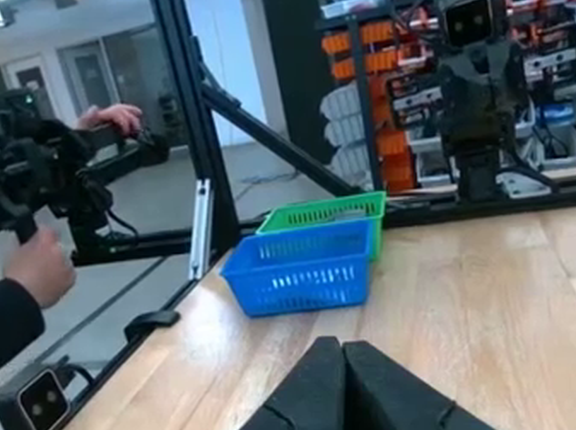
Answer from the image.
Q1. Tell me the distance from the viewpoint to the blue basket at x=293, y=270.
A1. 52.8 centimetres

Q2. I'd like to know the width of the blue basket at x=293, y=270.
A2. 13.7 centimetres

